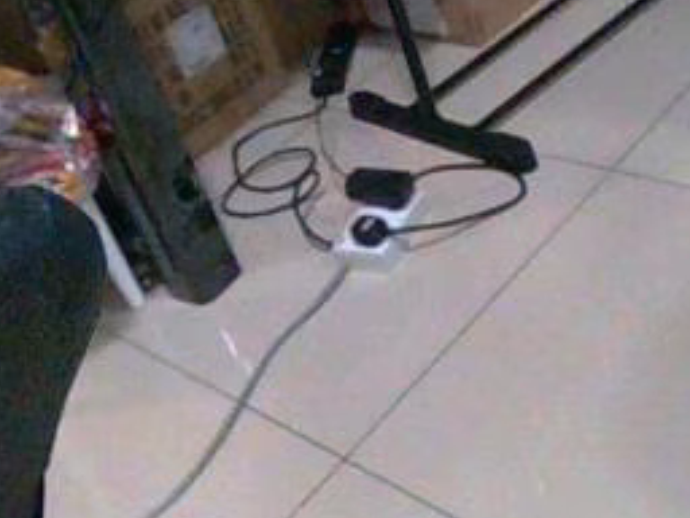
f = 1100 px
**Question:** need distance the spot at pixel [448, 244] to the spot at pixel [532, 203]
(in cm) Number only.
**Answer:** 12

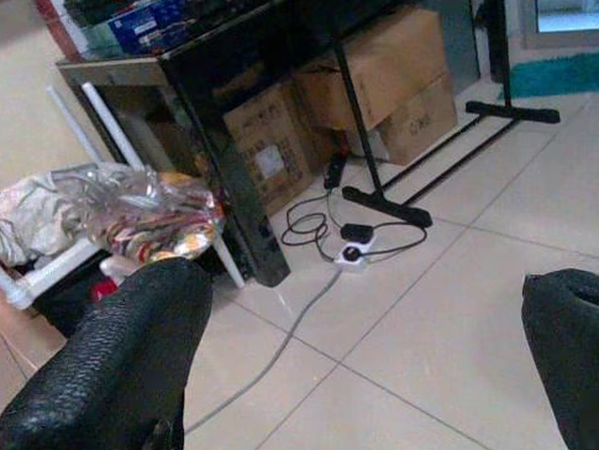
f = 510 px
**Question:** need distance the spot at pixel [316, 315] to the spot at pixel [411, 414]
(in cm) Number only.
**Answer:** 38

